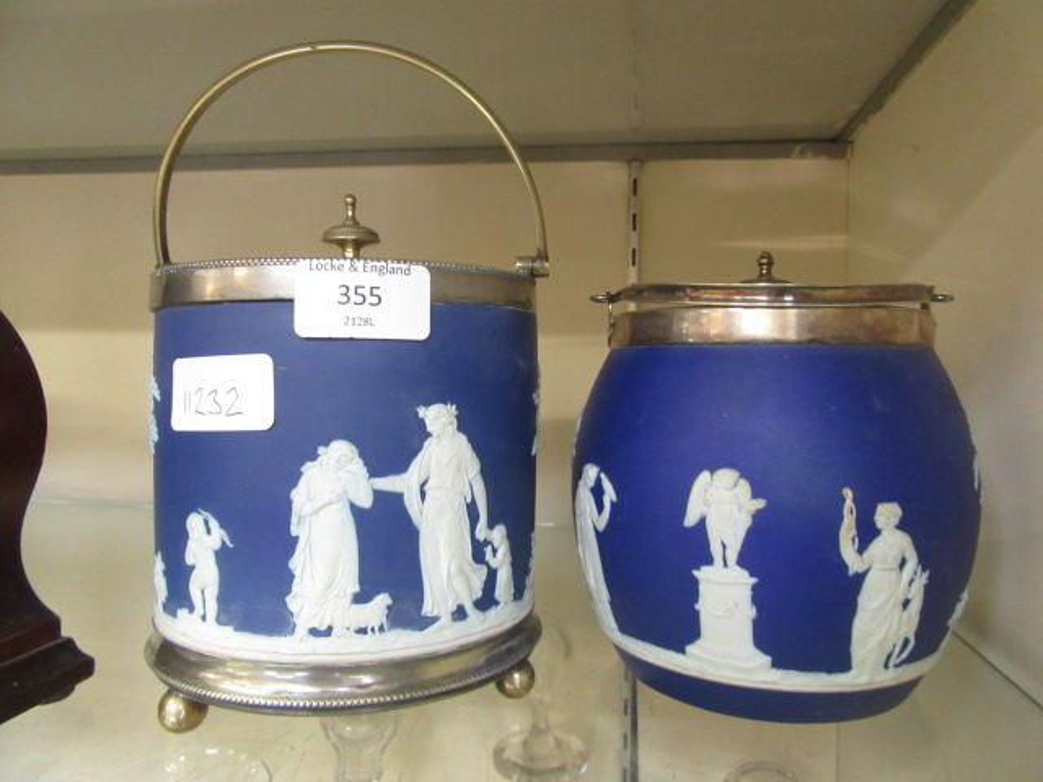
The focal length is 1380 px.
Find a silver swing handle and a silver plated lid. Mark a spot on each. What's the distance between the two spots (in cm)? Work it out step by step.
Silver swing handle: at (318, 48), depth ≈ 48.6 cm
Silver plated lid: at (771, 311), depth ≈ 45.1 cm
Gap across the image ≈ 18.0 cm
Depth gap = 48.6 - 45.1 = 3.5 cm
Total distance = sqrt(gap across the image^2 + depth gap^2) = sqrt(18.0^2 + 3.5^2) = 18.3 cm
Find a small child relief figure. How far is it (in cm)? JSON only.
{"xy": [204, 562], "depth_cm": 45.2}
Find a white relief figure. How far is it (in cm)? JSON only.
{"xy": [445, 514], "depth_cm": 45.1}
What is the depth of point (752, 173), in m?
0.661
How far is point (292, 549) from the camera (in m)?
0.443
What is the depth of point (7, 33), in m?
0.553
